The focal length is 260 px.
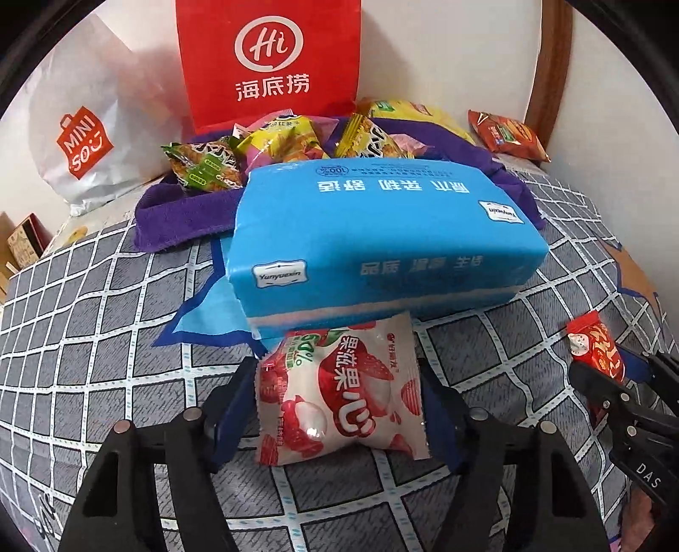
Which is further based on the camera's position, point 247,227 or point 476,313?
point 476,313

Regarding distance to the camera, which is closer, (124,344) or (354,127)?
(124,344)

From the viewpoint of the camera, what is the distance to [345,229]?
9.6 centimetres

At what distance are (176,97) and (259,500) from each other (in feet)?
1.51

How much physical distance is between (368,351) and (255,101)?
33.4 cm

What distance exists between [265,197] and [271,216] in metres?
0.01

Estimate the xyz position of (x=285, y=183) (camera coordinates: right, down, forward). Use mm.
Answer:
(-23, -53, 115)

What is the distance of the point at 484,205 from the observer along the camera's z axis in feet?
0.36

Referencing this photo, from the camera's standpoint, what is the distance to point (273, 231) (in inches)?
3.78

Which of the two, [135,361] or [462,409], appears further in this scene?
[135,361]

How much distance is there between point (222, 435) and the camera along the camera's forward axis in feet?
0.22

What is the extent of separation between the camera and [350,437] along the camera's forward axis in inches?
3.47

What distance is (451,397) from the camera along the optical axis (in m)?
0.08

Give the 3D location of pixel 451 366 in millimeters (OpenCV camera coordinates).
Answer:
(59, 36, 120)

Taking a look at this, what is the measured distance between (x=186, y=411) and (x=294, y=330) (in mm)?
63

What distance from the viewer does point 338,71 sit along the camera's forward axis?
23.9cm

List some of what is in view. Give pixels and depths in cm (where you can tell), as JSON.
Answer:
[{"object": "blue tissue pack", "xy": [382, 237], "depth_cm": 9.5}, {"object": "strawberry snack packet", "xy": [339, 395], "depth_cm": 9.3}, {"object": "white bag", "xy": [80, 140]}, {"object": "checked bedspread", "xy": [85, 339]}]

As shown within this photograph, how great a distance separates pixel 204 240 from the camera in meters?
0.18
